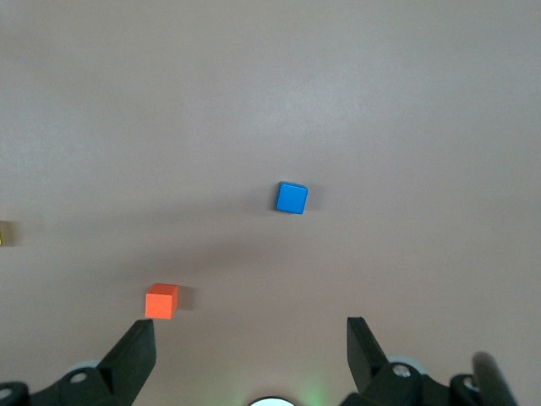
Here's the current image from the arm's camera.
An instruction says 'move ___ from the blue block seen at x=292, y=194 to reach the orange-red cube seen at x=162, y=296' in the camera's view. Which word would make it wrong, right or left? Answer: right
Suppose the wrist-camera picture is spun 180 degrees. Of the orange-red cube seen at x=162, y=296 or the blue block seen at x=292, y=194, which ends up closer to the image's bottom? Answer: the blue block
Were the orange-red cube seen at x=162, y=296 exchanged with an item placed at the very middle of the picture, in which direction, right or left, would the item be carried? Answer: left
